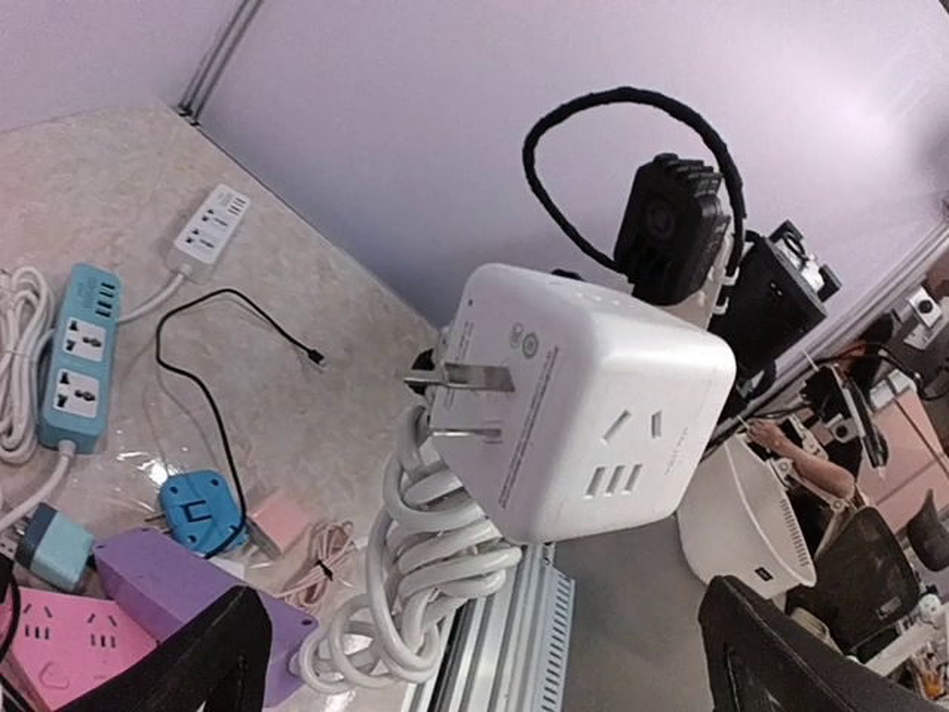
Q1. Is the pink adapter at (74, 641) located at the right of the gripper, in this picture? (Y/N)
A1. N.

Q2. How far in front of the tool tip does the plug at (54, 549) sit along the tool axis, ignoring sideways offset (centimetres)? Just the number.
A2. 9.7

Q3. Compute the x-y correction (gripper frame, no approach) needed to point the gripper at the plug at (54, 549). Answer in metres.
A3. left 0.260 / down 0.122

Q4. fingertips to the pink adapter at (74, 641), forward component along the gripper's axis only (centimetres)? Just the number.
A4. 5.2

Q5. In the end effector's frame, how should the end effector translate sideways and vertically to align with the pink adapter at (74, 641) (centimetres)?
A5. left 22.9 / down 14.9

